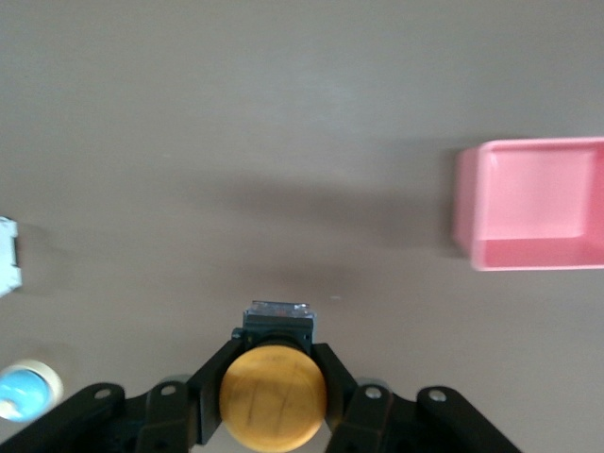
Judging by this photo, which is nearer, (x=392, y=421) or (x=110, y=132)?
(x=392, y=421)

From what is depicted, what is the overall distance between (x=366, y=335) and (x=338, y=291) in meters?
0.06

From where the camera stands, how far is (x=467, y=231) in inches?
13.58

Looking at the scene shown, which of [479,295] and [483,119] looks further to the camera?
[479,295]

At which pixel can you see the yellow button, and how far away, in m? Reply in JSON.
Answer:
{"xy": [272, 397], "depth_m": 0.127}

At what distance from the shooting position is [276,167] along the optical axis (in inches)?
14.49

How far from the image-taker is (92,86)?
356mm

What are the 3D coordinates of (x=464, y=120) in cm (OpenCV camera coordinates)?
(15.6, -10.5, 35.3)

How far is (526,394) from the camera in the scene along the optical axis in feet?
1.36

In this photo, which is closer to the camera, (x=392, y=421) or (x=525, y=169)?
(x=392, y=421)

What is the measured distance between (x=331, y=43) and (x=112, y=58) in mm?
212

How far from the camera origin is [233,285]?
397 millimetres

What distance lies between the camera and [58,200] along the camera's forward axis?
1.254ft

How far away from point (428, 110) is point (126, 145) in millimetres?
302

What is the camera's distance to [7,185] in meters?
0.38

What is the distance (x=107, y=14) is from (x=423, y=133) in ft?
1.06

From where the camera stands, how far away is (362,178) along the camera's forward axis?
36.8cm

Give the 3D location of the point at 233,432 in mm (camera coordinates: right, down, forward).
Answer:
(-25, 73, 129)
